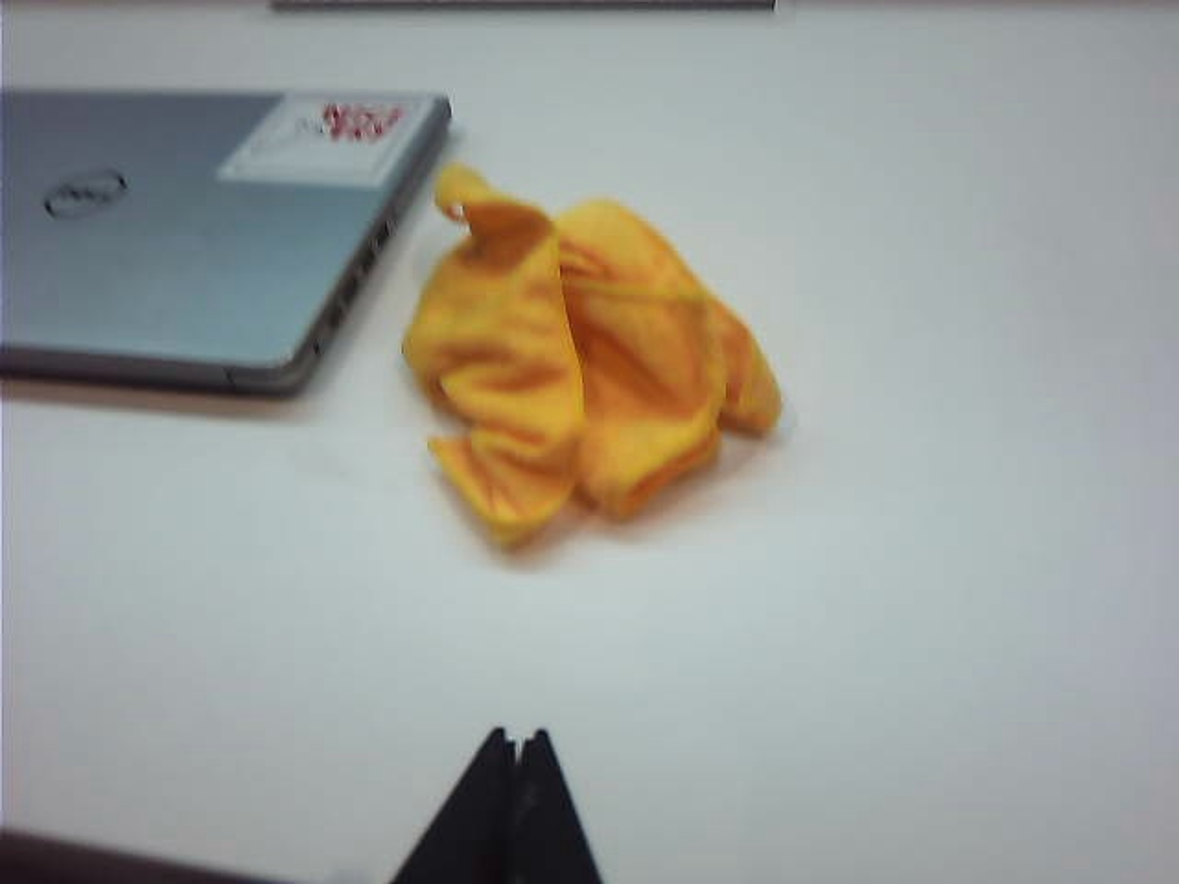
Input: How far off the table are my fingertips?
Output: About 14.6 centimeters.
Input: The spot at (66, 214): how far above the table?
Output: About 2.0 centimeters.
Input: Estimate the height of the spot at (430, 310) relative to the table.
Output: About 1.9 centimeters.
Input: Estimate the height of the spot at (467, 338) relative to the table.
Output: About 3.2 centimeters.
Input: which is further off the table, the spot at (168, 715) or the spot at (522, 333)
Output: The spot at (522, 333).
